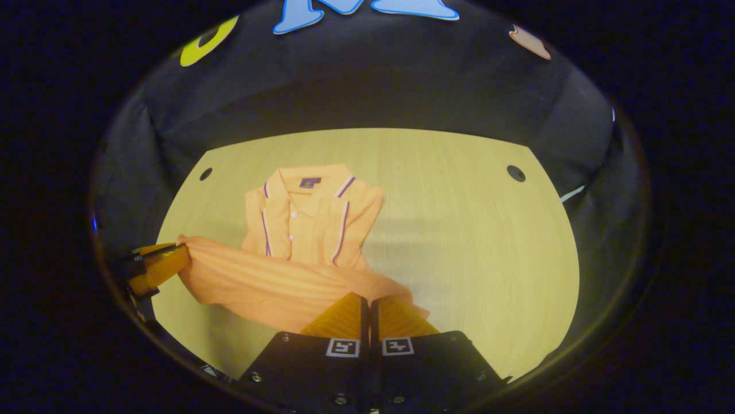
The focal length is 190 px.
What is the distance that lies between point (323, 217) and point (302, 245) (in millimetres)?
62

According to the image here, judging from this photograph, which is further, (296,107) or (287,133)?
(287,133)

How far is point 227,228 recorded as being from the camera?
29.2 cm

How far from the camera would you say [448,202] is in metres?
0.303

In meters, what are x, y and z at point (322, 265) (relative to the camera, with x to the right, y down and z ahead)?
(-0.061, 0.082, 0.232)

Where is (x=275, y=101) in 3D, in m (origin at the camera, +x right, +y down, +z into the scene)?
(-0.246, -0.330, 0.355)

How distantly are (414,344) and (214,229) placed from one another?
0.421 m

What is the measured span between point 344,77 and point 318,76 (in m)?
0.062

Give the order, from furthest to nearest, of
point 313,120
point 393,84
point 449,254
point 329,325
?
point 313,120, point 393,84, point 449,254, point 329,325

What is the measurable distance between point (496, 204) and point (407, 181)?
0.608ft

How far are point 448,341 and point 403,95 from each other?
1.518 feet

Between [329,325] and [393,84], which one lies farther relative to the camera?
[393,84]

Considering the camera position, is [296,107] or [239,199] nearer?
[239,199]

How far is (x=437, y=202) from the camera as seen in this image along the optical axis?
0.999ft

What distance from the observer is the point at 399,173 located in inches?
13.89

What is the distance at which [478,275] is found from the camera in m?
0.221

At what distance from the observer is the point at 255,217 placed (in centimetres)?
30.5

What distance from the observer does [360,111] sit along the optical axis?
396 mm

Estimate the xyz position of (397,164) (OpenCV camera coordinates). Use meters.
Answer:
(0.060, -0.113, 0.369)

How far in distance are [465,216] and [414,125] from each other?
0.303 metres

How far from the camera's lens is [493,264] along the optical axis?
0.739 feet

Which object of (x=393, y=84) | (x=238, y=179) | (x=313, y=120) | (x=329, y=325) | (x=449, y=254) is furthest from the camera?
(x=313, y=120)

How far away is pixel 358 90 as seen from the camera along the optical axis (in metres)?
0.333
